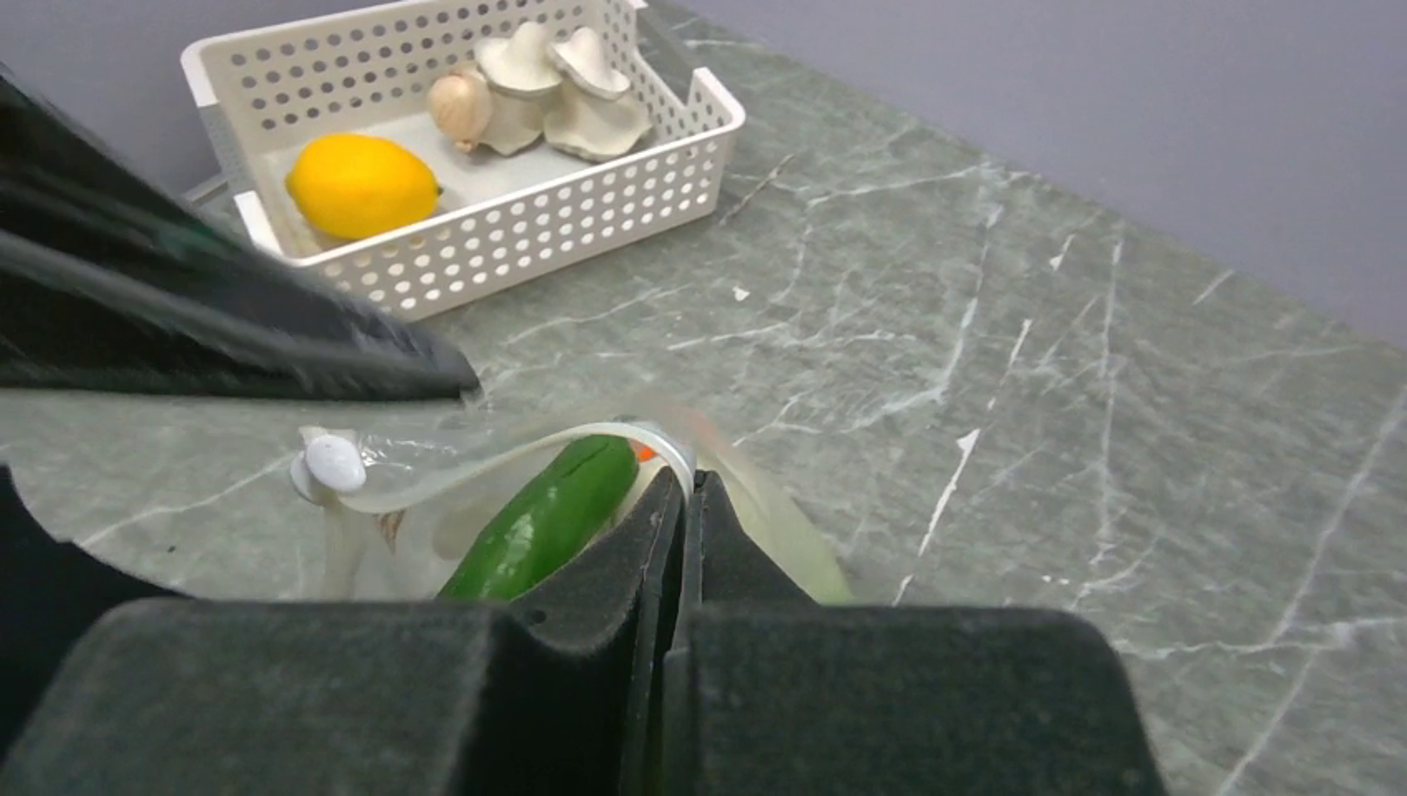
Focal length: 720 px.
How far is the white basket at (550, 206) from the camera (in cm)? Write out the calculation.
Real size: about 29.9 cm
Edges: (234, 194), (736, 97)
Apparent size = sqrt((736 - 234)^2 + (194 - 97)^2) = 511 px
Distance from the camera = focal length * real size / apparent size = 720 * 29.9 / 511 = 42.1 cm
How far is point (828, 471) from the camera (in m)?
0.427
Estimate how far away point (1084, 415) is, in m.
0.473
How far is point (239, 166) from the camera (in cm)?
39.1
